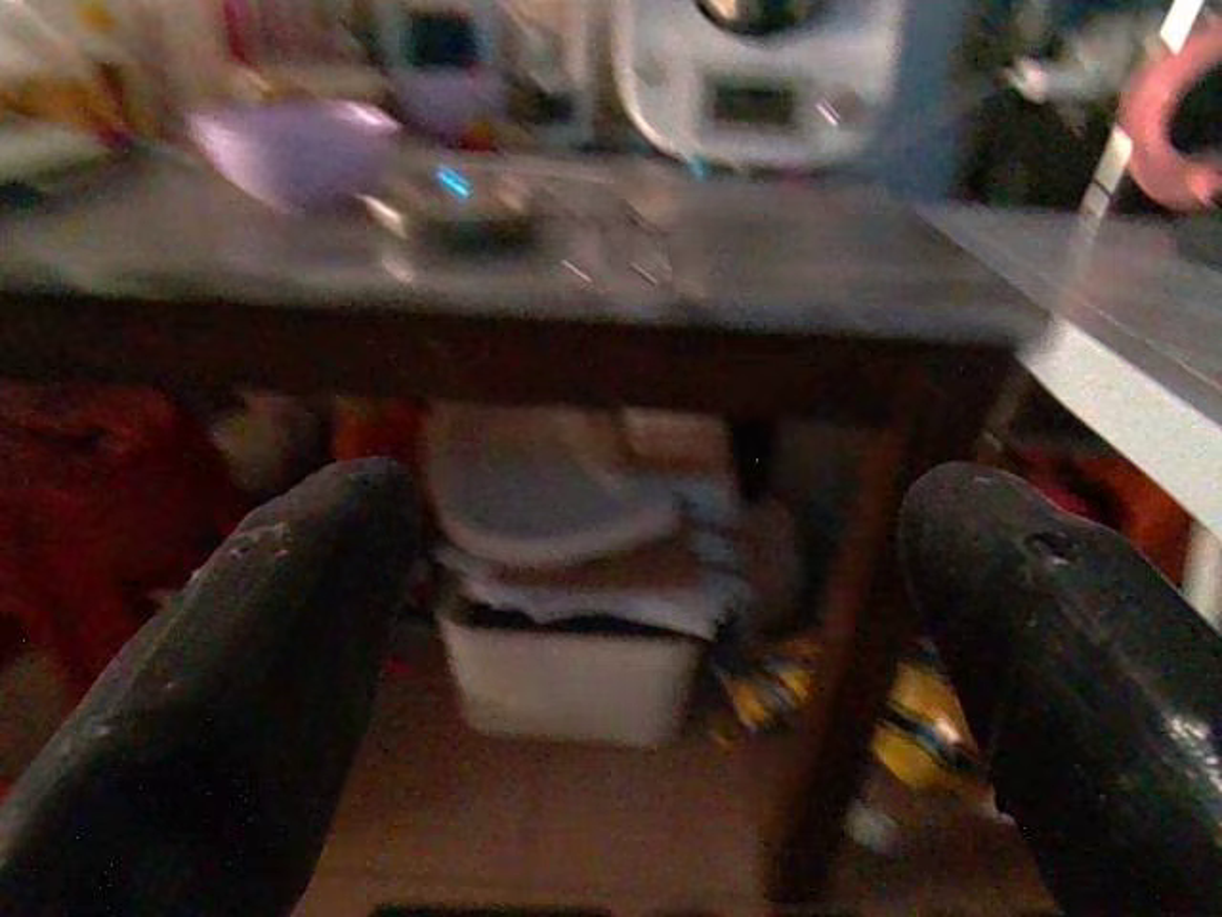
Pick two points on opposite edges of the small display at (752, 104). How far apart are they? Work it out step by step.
True size ~ 8.9 cm
Endpoints: (710, 102), (796, 107)
Apparent size = sqrt((796 - 710)**2 + (107 - 102)**2) = 86 px
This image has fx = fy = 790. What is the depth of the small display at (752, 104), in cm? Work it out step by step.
Depth = focal length * true size / apparent size = 790 * 8.9 / 86 = 81.8 cm
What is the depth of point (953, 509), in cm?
9.3
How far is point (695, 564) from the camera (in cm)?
98.0
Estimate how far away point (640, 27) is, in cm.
83.1
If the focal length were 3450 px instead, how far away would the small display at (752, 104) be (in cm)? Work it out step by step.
Depth = focal length * true size / apparent size = 3450 * 8.9 / 86 = 357.0 cm
